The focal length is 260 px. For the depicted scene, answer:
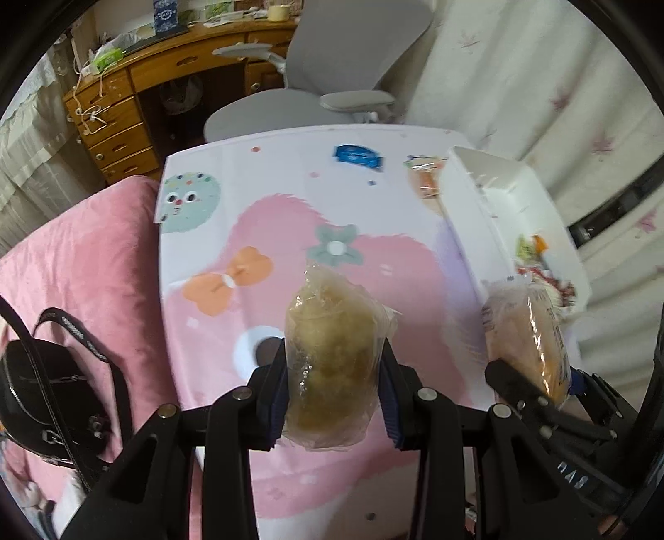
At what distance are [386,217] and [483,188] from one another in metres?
0.254

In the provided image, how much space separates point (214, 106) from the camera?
1.141 m

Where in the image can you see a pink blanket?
(83, 258)

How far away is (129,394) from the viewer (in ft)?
1.008

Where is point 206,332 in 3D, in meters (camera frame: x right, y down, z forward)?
(-0.140, 0.057, 0.261)

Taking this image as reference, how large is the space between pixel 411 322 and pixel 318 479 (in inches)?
8.56

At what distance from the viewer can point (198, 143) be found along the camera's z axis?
4.081ft

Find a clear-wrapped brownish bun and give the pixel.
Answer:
(332, 353)

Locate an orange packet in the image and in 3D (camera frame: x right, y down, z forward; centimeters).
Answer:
[425,177], at (16.9, -18.6, 40.6)

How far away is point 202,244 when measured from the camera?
29.8 cm

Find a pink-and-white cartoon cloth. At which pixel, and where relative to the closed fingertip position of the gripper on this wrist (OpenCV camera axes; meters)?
(257, 216), offset (-0.097, -0.122, 0.194)

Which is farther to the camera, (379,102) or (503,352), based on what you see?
(379,102)

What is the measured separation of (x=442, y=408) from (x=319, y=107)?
37.09 inches

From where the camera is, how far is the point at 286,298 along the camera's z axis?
29.1 cm

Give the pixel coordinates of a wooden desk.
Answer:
(134, 90)

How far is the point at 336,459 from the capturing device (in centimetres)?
23.1

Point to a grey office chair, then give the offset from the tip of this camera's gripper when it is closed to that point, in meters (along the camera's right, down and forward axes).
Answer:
(332, 75), offset (0.005, -0.697, 0.493)

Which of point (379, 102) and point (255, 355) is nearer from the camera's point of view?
point (255, 355)

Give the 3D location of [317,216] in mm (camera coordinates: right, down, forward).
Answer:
(-18, -88, 338)

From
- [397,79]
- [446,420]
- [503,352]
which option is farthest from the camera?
[397,79]

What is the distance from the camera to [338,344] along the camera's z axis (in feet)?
0.337

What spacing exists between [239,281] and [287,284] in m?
0.057

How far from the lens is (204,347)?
0.836ft
